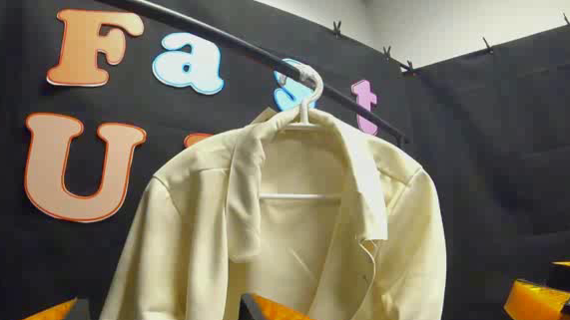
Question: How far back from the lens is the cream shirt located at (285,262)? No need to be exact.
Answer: 0.36 m.

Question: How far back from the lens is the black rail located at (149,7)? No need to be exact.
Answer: 0.25 m.

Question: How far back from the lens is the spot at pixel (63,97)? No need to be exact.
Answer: 0.70 m.

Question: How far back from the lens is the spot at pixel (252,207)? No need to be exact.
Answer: 0.34 m.

